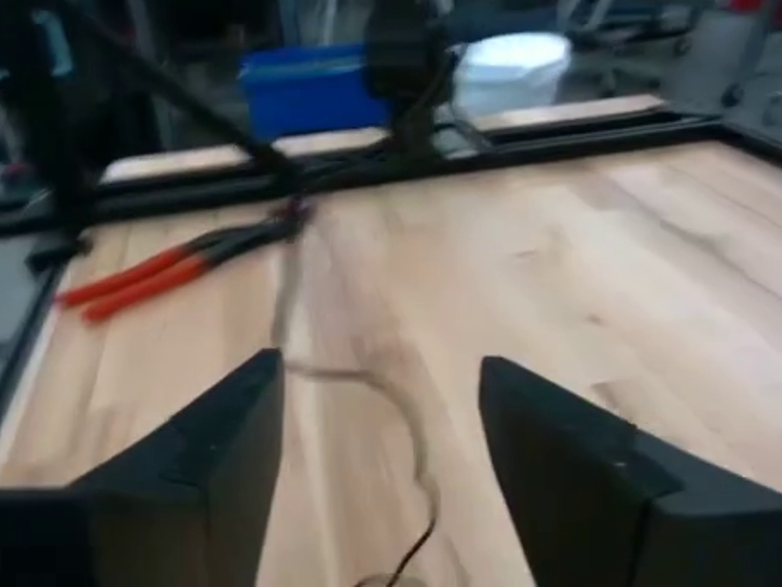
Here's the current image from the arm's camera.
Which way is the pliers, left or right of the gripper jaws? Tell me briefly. Left, judging by the image.
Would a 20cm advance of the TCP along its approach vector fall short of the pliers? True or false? true
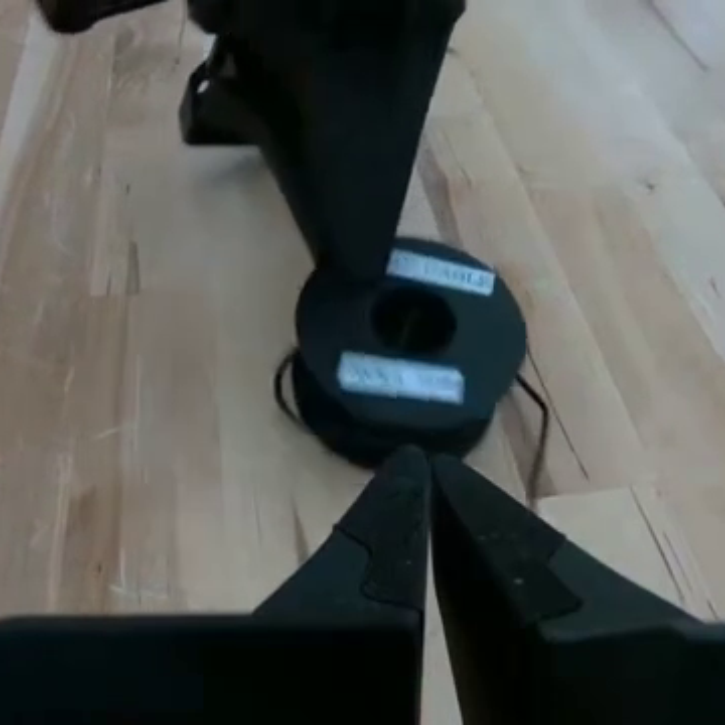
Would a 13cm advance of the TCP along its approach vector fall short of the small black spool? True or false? false
